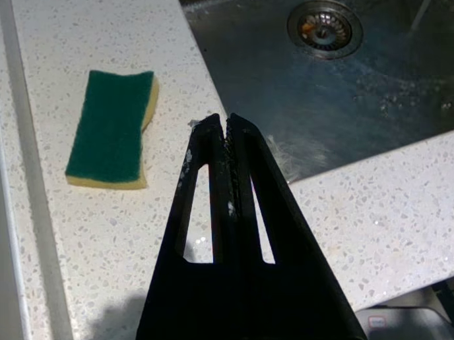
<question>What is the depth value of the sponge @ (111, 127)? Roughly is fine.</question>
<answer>37 centimetres</answer>
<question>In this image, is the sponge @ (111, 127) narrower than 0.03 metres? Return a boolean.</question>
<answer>false</answer>
